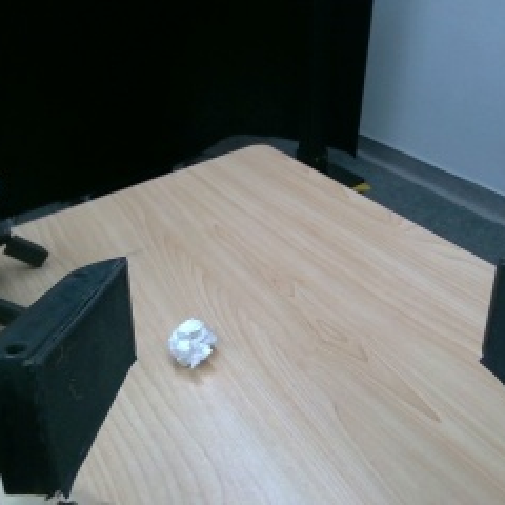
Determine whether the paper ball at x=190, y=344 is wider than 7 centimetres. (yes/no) no
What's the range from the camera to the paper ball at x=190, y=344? 37.0 centimetres
